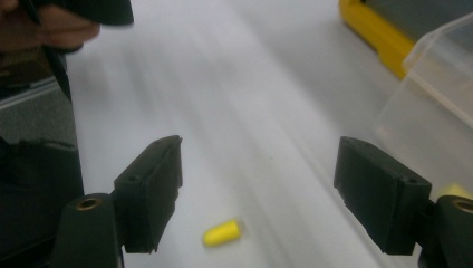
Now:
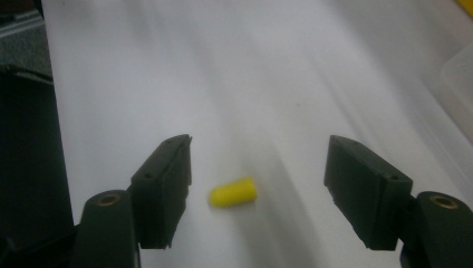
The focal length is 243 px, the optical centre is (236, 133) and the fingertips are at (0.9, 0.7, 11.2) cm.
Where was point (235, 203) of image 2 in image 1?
[224, 242]
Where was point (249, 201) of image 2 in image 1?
[235, 239]
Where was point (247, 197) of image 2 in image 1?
[232, 235]
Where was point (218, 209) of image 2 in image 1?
[210, 248]
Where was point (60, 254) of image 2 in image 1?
out of view
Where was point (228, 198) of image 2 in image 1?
[217, 237]
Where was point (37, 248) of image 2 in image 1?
out of view
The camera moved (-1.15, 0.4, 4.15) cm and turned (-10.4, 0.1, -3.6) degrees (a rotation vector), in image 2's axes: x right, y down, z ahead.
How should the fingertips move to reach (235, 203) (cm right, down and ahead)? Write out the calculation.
Match in image 1: (224, 242)
Lens distortion: small
With the camera's turn undone = (224, 242) rotated by (10.4, -0.1, 3.6) degrees = (219, 192)
Shift in x = 219 - 235 = -16 px
Pixels from centre = 219 - 236 = -17 px
Depth = (focal length * move right - pixels from centre * move ahead) / shift = (243 * (-1.15) - (-17) * 4.15) / (-16) = (-279.45 - (-70.55)) / (-16) = -208.9 / (-16) = 13.1 cm
Right of the camera = (x - centre x) * depth / focal length = (235 - 236) * 13.1 / 243 = -0.1 cm
Down from the camera = (y - centre y) * depth / focal length = (203 - 133) * 13.1 / 243 = 3.8 cm
Offset = (right, down, depth) - fingertips = (-0.1, 3.8, 13.1) - (0.9, 0.7, 11.2) = (-1.0, 3.1, 1.9) cm
Between the fingers? no
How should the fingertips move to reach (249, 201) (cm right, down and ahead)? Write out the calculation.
Match in image 1: (235, 239)
Lens distortion: small
With the camera's turn undone = (235, 239) rotated by (10.4, -0.1, 3.6) degrees = (230, 190)
Shift in x = 230 - 249 = -19 px
Pixels from centre = 230 - 236 = -6 px
Depth = (focal length * move right - pixels from centre * move ahead) / shift = (243 * (-1.15) - (-6) * 4.15) / (-19) = (-279.45 - (-24.9)) / (-19) = -254.55 / (-19) = 13.4 cm
Right of the camera = (x - centre x) * depth / focal length = (249 - 236) * 13.4 / 243 = 0.7 cm
Down from the camera = (y - centre y) * depth / focal length = (201 - 133) * 13.4 / 243 = 3.7 cm
Offset = (right, down, depth) - fingertips = (0.7, 3.7, 13.4) - (0.9, 0.7, 11.2) = (-0.2, 3.0, 2.2) cm
Between the fingers? no
